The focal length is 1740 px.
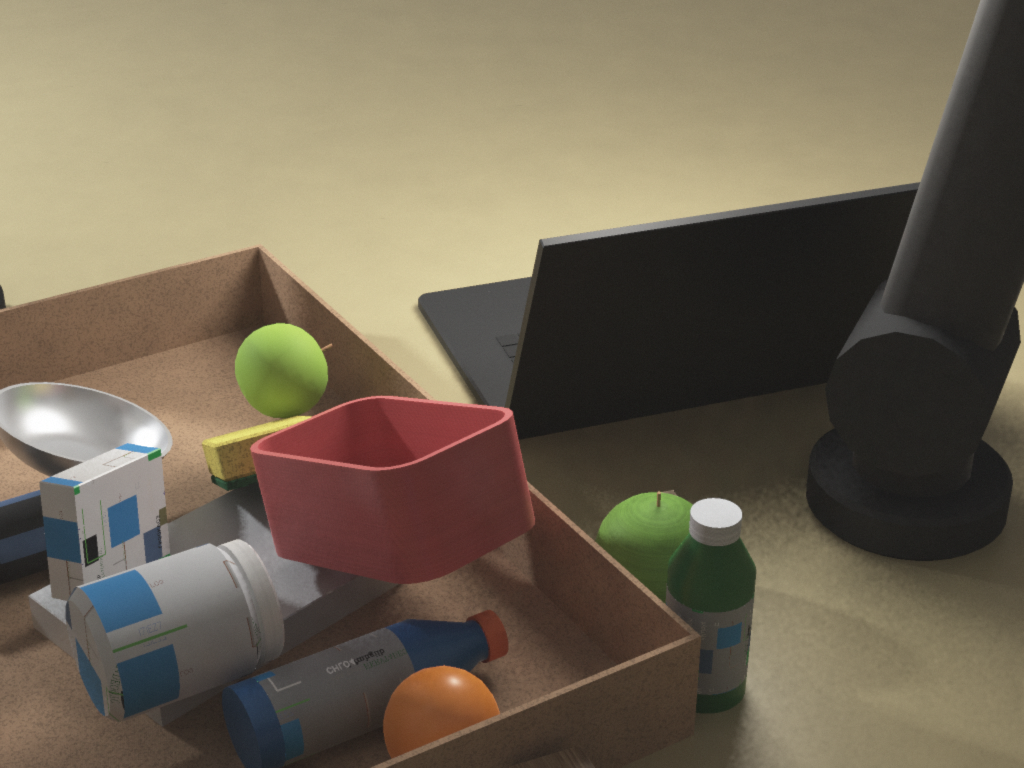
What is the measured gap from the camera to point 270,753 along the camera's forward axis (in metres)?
0.98

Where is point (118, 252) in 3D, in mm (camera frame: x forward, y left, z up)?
(1594, 360, 120)

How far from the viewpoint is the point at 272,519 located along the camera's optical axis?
1.10 metres

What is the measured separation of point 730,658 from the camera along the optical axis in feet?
3.41

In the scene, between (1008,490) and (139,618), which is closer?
(139,618)

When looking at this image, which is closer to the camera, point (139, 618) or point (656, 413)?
point (139, 618)

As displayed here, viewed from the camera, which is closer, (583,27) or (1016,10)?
(1016,10)

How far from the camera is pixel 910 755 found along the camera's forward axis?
3.368 feet

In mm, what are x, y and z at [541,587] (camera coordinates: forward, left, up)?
(1155, -20, -135)

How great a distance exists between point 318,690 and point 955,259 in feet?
1.56

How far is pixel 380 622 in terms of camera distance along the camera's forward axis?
112.8 cm

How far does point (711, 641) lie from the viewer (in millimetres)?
1029

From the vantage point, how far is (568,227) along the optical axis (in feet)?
5.39

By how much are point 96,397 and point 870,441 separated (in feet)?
1.78

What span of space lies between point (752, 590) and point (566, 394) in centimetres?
30.7

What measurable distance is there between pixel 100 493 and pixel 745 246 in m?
0.47

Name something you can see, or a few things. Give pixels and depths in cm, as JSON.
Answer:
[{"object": "bottle", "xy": [715, 600], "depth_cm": 101.3}]

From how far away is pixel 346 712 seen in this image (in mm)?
1000
